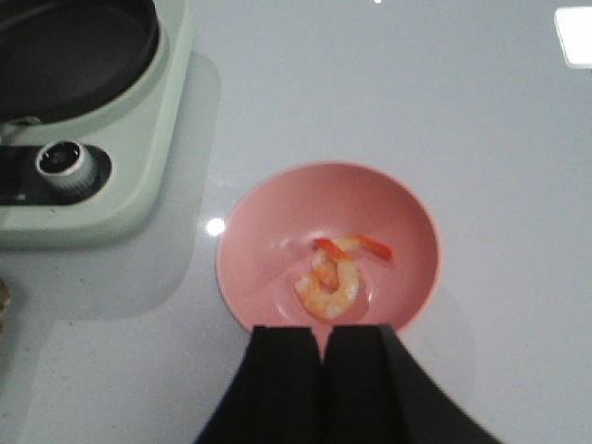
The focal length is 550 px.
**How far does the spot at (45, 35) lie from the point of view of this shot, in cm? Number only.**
46.4

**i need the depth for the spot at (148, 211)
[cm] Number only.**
39.0

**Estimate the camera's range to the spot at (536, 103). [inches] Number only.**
17.7

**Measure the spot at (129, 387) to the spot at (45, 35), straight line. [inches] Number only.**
11.8

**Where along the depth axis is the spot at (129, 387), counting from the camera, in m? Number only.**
0.358

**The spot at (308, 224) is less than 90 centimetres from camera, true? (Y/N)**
Y.

